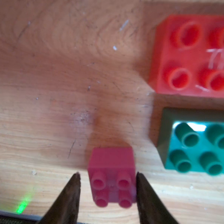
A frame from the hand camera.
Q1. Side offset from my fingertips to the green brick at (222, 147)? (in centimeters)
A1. right by 6.3 centimeters

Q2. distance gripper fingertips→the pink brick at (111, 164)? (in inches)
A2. 0.8 inches

